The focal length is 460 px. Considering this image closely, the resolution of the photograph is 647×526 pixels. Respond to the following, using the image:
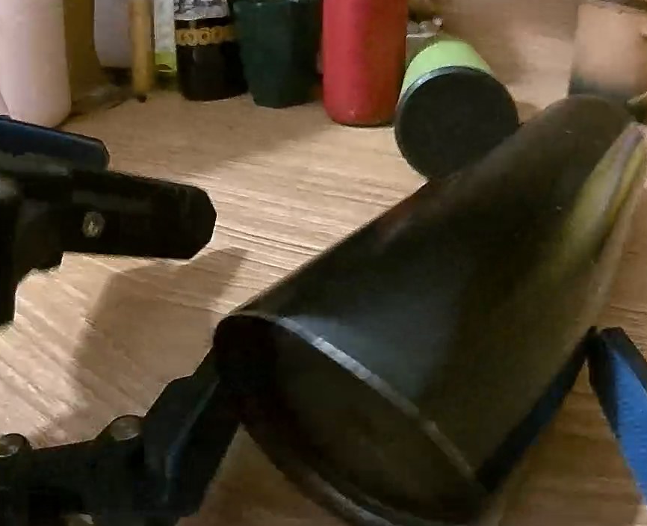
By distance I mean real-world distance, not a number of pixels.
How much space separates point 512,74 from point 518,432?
18.40 inches

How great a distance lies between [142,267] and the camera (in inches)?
7.48

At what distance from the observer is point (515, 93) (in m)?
0.41

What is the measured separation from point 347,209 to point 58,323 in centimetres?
14.4

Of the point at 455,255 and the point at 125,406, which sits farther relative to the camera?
the point at 125,406

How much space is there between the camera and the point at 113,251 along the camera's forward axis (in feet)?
0.32

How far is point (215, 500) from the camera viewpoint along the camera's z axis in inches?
4.13

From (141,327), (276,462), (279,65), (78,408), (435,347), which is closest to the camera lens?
(435,347)

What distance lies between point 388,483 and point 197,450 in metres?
0.04

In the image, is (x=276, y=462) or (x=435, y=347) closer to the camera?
(x=435, y=347)

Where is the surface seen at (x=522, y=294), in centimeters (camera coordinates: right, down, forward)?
(3.6, 0.6, 7.9)

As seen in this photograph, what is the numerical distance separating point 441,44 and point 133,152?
0.761 feet

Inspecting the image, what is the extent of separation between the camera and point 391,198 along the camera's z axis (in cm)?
23.2

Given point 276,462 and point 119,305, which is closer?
point 276,462

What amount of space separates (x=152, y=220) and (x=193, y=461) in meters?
0.05

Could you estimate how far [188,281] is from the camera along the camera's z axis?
18.1 cm

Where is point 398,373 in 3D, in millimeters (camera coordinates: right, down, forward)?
(10, 16, 62)

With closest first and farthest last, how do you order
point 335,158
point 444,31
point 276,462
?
1. point 276,462
2. point 335,158
3. point 444,31

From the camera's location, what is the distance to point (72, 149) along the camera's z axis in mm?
151

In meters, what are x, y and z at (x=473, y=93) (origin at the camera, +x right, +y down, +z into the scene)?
(0.074, -0.086, 0.212)

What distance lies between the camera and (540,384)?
75 millimetres

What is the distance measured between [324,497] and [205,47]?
378 millimetres

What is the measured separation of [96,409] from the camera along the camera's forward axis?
0.420 ft
